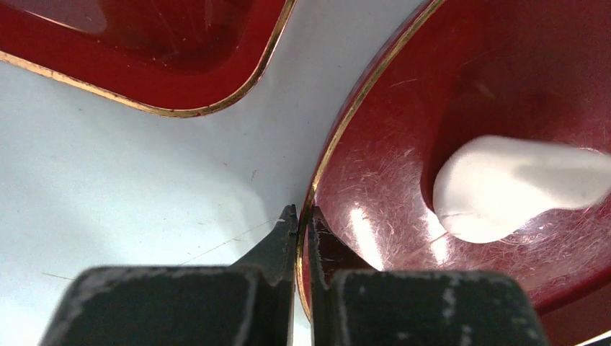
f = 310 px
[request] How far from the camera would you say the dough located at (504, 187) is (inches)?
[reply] Somewhere near 5.9 in.
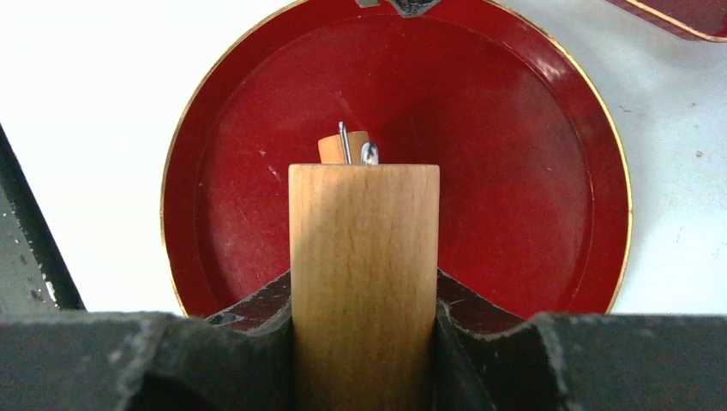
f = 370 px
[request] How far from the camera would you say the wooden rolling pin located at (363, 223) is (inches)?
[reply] Somewhere near 3.0 in.
